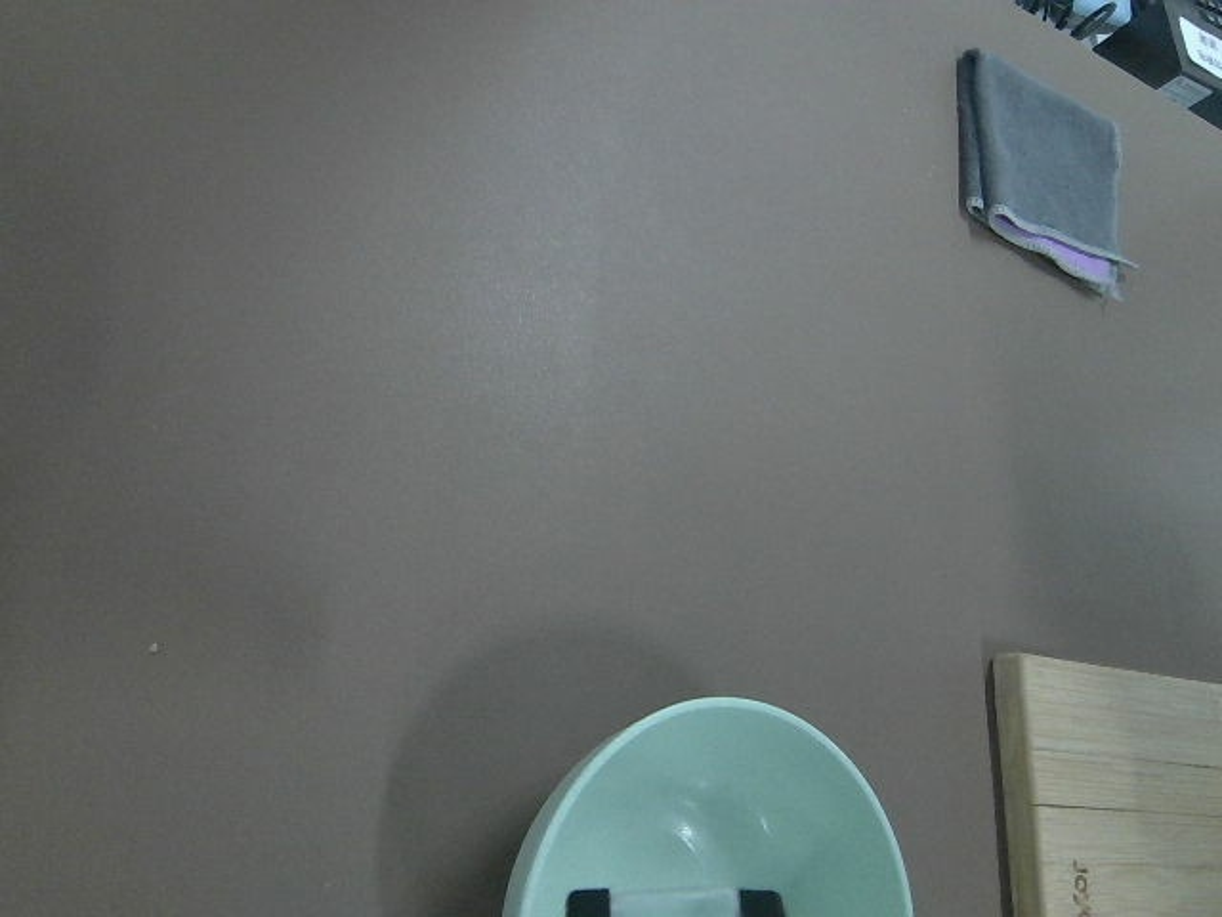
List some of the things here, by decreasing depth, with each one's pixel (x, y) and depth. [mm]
- black box: [1175, 46]; 760 mm
- gray folded cloth: [1039, 169]; 518 mm
- wooden cutting board: [1112, 778]; 396 mm
- light green bowl: [711, 791]; 302 mm

